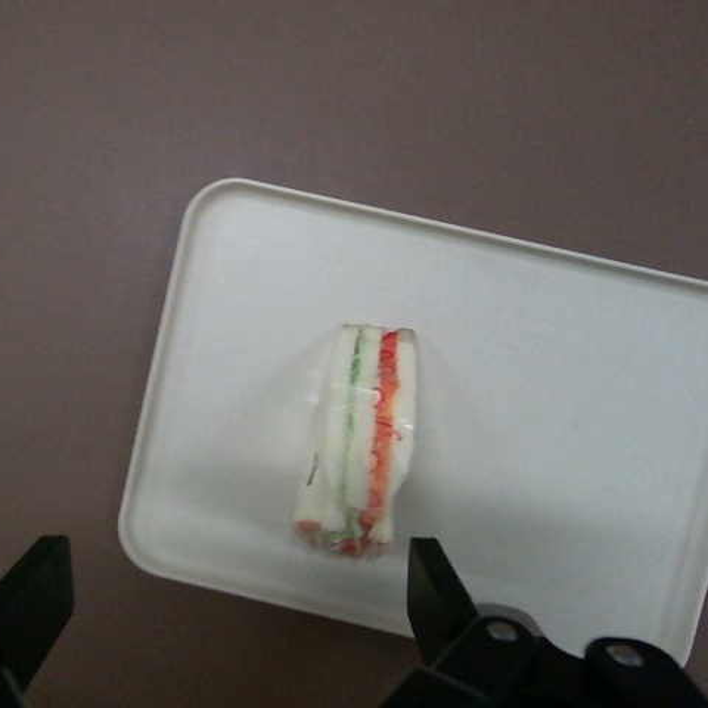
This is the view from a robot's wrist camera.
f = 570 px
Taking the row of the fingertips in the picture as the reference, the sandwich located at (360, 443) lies above it.
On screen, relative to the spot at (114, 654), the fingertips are higher.
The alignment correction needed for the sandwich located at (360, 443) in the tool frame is 5 centimeters to the right and 2 centimeters down.
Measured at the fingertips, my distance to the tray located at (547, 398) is 28 centimeters.
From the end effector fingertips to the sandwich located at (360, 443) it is 17 centimeters.
